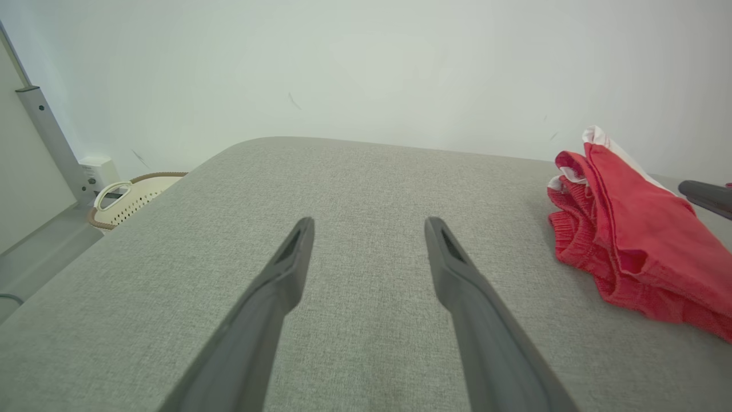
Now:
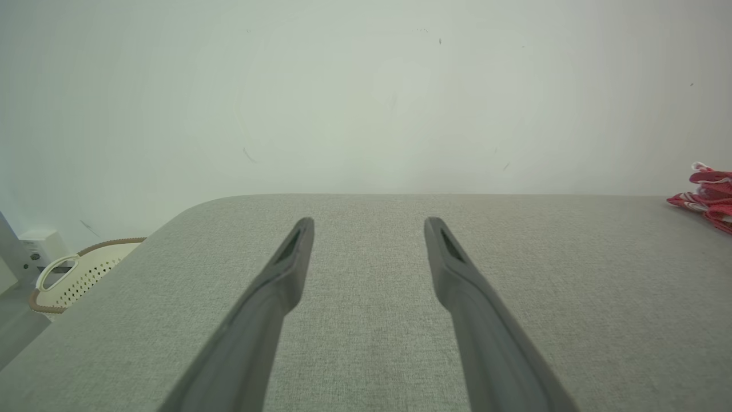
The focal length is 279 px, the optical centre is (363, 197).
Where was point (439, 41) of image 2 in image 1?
out of view
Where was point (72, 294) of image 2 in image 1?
[124, 217]
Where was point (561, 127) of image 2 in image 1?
[614, 107]
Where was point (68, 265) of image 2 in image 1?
[120, 193]
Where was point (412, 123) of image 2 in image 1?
[456, 86]
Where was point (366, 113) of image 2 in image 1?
[411, 70]
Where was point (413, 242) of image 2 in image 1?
[444, 195]
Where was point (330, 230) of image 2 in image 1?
[365, 175]
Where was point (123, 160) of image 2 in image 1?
[174, 97]
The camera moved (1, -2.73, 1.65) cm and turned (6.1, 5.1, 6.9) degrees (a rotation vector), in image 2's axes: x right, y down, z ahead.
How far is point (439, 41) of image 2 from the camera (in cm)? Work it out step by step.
Same point in image 1: out of view, so can't triangulate
Depth by eye ≈ 48.5 cm
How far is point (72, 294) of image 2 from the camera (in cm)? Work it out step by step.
Same point in image 1: (124, 217)
Lens distortion: too large to triangulate
Depth by eye ≈ 58.5 cm
